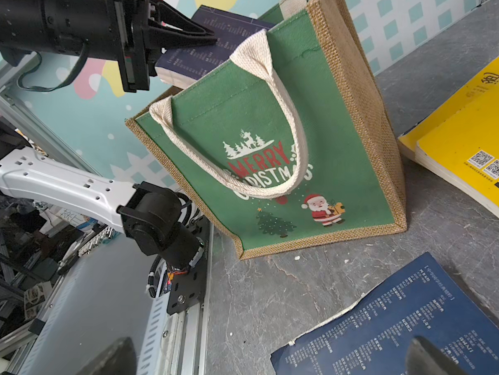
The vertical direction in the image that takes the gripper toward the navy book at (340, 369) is down.
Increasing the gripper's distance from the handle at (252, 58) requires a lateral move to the right.
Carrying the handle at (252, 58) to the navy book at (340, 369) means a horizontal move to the right in the frame.
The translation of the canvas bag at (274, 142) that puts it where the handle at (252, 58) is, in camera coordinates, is 19 mm to the left, 55 mm up and 55 mm back.
